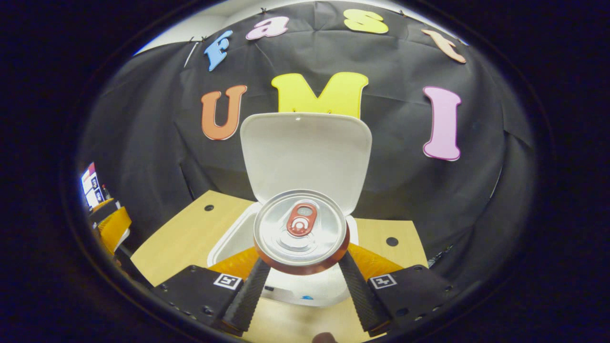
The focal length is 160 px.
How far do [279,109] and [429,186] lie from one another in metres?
0.65

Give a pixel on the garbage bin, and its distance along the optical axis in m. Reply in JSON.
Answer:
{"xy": [228, 241], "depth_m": 0.188}

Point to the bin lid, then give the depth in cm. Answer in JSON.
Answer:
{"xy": [305, 152], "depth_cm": 20.3}

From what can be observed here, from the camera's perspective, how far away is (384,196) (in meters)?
0.52

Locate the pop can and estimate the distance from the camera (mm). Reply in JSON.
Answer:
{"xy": [299, 232], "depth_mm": 93}

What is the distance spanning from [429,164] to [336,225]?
51.5cm

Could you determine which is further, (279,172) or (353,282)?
(279,172)

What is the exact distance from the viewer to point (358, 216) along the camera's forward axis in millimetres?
603

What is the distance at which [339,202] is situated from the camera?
24.1 cm

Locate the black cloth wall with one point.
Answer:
(143, 142)

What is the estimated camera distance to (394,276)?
56mm

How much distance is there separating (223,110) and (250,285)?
73.2cm

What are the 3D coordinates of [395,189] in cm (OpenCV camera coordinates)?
(32.9, 5.2, 48.8)

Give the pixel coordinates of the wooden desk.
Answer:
[183,238]

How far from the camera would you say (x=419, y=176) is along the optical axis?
43.2 centimetres

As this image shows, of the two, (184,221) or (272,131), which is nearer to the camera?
(272,131)

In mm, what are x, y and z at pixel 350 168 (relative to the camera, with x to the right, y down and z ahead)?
(62, -13, 203)

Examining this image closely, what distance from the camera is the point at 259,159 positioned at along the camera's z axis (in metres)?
0.22

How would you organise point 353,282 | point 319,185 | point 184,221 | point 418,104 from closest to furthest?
point 353,282 → point 319,185 → point 418,104 → point 184,221

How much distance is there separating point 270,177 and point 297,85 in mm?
425

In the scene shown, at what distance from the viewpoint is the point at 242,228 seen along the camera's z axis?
8.94 inches

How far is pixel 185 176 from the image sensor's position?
80.2cm
